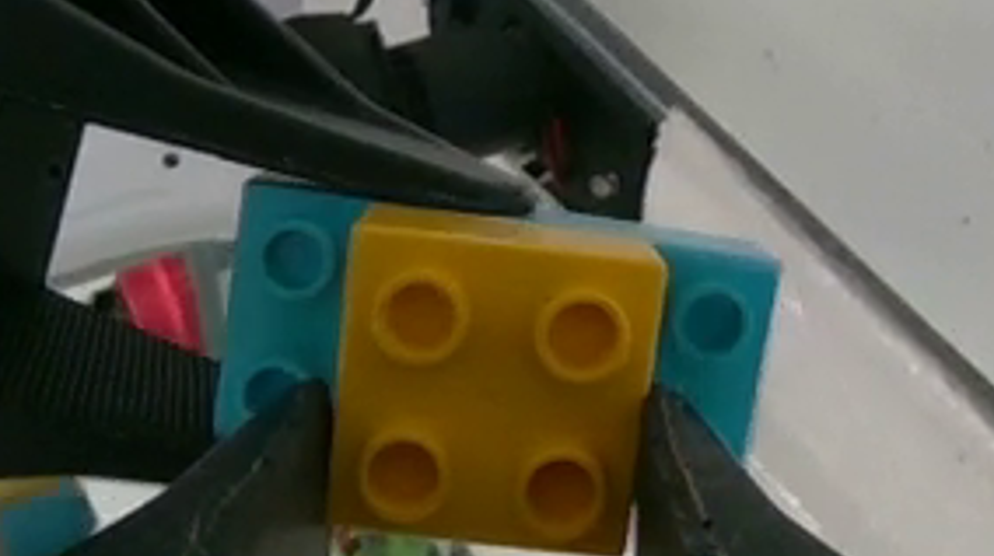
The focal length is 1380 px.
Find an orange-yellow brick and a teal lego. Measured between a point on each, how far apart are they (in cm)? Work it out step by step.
Orange-yellow brick: pixel (495, 368), depth ≈ 14.0 cm
Teal lego: pixel (292, 229), depth ≈ 15.5 cm
Gap across the image ≈ 2.7 cm
Depth gap = 15.5 − 14.0 = 1.5 cm
Distance = √(gap across the image² + depth gap²) = √(2.7² + 1.5²) = 3.1 cm
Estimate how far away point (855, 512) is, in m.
0.524
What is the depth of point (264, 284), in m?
0.155
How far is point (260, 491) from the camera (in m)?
0.111
